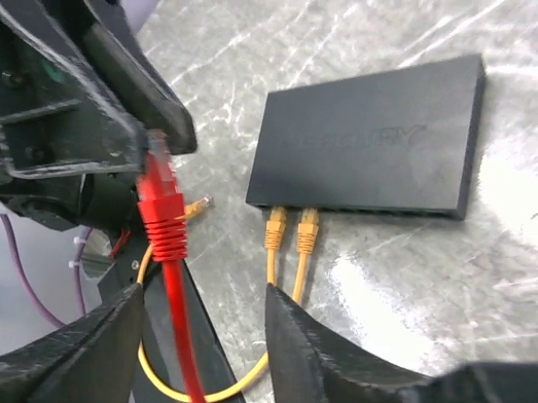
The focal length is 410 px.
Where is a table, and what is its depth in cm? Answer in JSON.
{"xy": [415, 308], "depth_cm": 26.1}
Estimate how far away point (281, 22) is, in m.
0.391
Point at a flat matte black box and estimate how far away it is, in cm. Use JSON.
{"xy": [362, 139], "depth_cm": 28.2}
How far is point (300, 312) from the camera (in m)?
0.114
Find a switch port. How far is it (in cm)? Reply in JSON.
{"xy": [373, 209], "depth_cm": 27.0}
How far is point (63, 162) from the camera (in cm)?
16.6
